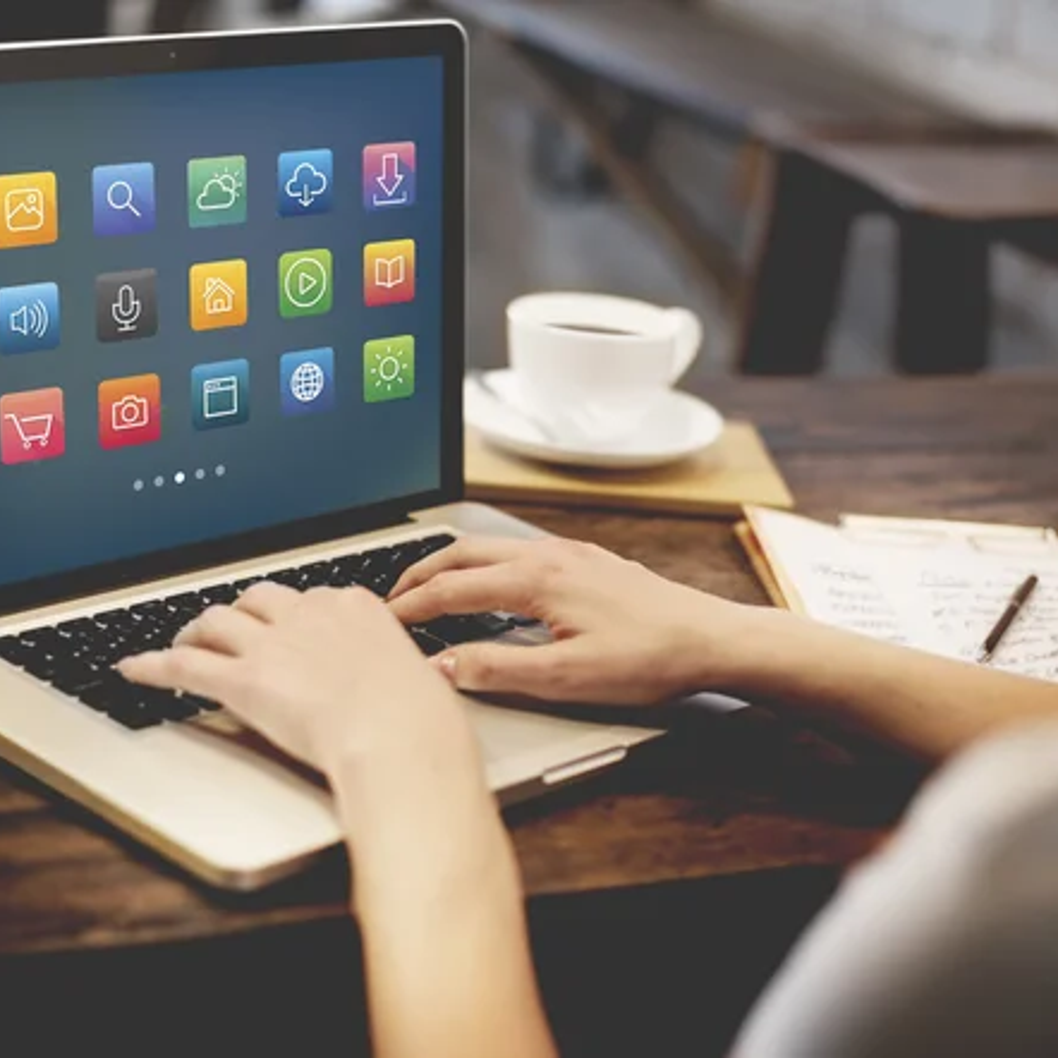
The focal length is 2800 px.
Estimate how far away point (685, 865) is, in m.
1.04
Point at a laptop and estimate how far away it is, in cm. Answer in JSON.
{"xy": [154, 396], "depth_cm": 119.9}
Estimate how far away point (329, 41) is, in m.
1.22
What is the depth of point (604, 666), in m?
1.10
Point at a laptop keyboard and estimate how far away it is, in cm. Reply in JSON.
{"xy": [168, 616], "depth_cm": 115.8}
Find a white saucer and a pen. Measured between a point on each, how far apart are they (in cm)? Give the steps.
White saucer: at (611, 453), depth ≈ 137.9 cm
Pen: at (1008, 616), depth ≈ 122.9 cm
Offset across the image ≈ 17.7 cm
Depth offset = 137.9 - 122.9 = 15.0 cm
Distance = √(offset across the image² + depth offset²) = √(17.7² + 15.0²) = 23.2 cm
